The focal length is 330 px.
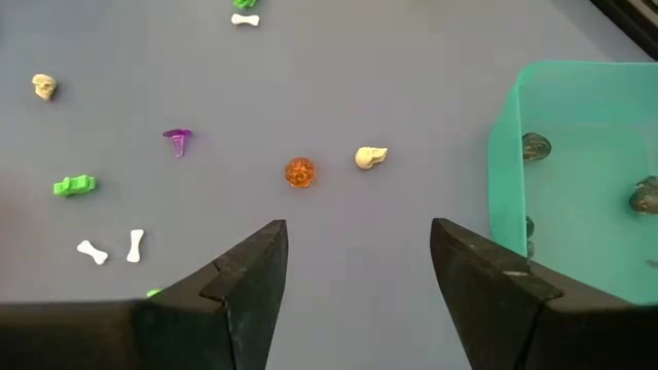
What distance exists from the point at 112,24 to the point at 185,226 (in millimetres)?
223

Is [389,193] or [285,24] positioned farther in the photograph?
[285,24]

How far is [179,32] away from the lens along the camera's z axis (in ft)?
1.027

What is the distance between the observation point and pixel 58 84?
0.311 meters

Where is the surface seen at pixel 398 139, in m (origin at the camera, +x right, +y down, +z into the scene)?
(0.055, -0.035, 0.263)

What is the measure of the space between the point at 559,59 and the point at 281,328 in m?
0.300

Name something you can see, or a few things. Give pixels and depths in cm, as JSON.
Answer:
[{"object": "green tray", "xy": [576, 163], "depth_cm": 24.2}]

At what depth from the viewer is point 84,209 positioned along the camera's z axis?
0.900 ft

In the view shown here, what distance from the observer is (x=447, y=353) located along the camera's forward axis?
0.219 m

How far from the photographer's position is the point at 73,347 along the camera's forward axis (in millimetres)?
36

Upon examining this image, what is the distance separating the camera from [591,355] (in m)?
0.049

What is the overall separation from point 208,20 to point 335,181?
200 mm

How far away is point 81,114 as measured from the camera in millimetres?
300

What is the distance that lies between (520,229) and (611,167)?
0.123 m

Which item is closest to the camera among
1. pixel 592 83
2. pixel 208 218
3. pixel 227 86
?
pixel 592 83

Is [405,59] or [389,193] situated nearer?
[389,193]

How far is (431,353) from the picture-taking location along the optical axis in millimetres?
220

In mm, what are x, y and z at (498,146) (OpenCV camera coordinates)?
(118, -25, 230)
